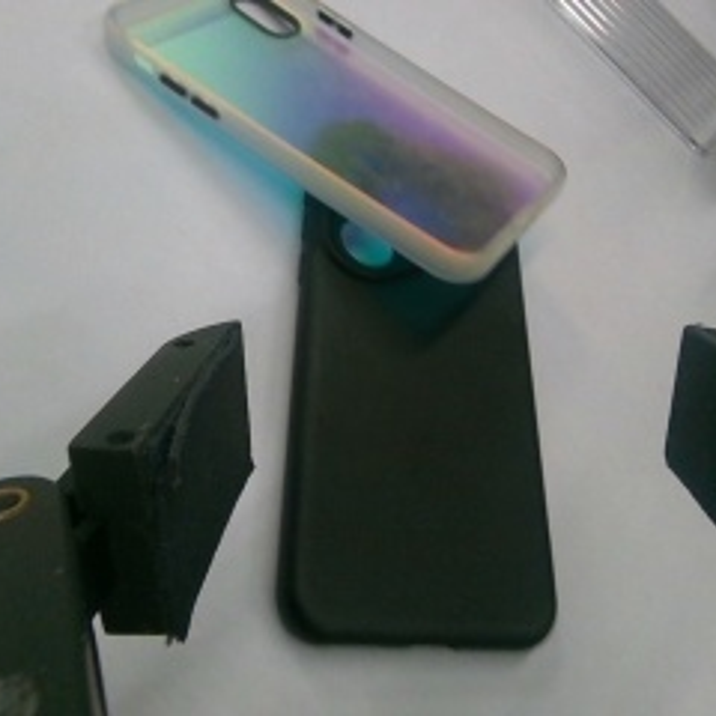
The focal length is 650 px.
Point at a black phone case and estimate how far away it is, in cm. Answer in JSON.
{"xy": [413, 529], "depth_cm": 17.0}
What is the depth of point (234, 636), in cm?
15.1
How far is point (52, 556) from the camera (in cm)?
5.8
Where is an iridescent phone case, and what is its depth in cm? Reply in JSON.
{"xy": [422, 168], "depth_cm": 22.3}
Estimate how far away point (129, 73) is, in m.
0.208
